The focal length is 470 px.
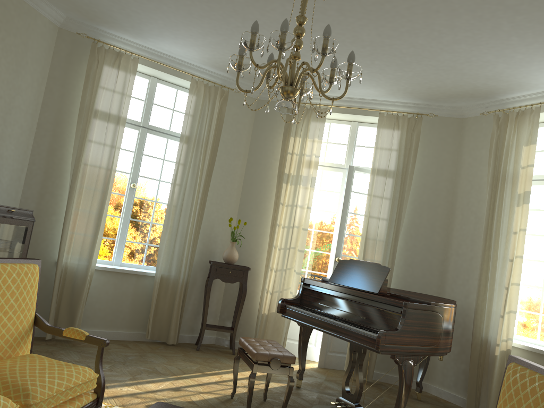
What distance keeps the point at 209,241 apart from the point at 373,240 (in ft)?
7.16

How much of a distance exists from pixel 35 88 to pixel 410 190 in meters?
4.58

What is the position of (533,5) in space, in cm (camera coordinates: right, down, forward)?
(204, -155, 367)

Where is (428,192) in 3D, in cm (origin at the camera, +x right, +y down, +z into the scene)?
(203, -15, 611)

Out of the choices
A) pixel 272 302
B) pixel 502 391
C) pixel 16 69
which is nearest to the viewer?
pixel 502 391

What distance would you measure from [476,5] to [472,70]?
127 centimetres

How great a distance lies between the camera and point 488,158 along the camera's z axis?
5711 millimetres

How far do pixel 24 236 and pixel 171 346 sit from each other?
229cm

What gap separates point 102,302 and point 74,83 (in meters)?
2.60

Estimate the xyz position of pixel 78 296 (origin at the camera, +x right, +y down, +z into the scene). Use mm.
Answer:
(-2164, 1030, 5265)

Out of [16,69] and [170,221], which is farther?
[170,221]

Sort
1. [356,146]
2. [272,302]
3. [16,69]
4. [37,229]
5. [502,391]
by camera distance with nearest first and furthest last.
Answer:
[502,391] < [16,69] < [37,229] < [272,302] < [356,146]

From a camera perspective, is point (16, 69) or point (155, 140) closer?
point (16, 69)

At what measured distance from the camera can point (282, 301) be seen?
4.94 m

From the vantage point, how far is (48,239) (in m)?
5.35

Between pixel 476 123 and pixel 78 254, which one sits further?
pixel 476 123

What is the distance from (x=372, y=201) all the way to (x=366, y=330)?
232 cm

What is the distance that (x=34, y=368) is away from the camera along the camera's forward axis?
2433 millimetres

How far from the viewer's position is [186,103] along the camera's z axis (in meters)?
6.55

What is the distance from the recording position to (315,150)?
637 centimetres

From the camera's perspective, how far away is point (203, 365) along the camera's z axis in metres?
5.25

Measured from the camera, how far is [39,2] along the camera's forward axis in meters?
4.98

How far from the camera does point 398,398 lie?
387 centimetres
